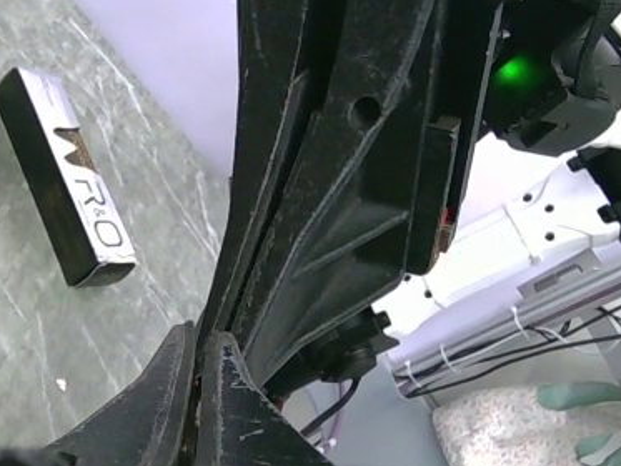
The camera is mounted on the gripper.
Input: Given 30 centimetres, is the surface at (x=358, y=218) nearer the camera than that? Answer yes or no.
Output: Yes.
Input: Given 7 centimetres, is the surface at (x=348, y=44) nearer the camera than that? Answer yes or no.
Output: No.
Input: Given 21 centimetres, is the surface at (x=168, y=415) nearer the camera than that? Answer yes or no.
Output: Yes.
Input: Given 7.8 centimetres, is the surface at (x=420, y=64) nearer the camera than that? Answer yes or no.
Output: No.
